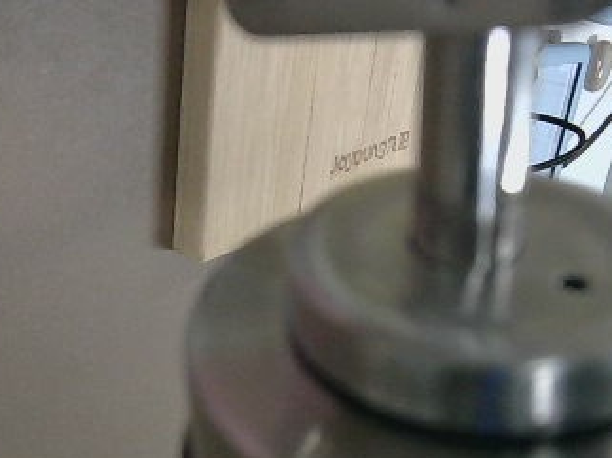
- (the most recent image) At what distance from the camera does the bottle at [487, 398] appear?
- 0.137 m.
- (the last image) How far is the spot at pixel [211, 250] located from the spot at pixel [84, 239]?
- 0.055 m.
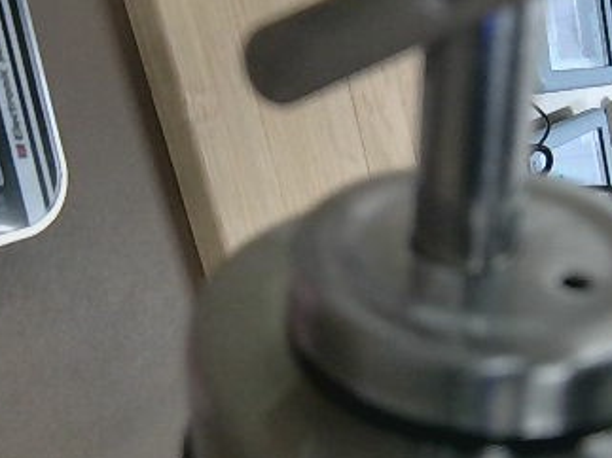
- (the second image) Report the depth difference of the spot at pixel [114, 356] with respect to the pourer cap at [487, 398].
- 0.207 m.
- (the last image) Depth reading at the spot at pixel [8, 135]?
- 0.274 m.
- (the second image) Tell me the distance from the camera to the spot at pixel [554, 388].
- 0.120 m.
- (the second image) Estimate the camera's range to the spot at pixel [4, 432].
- 0.293 m.
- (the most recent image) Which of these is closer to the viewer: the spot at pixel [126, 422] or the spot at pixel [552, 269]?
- The spot at pixel [552, 269].
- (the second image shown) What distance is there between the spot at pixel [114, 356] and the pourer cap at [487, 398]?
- 0.230 m.
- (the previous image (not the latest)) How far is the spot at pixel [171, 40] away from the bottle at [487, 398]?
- 0.222 m.
